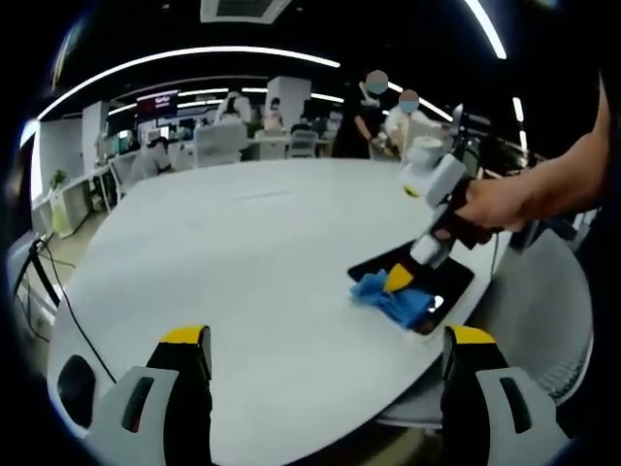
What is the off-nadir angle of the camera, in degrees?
62
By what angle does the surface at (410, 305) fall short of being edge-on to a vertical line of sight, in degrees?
52
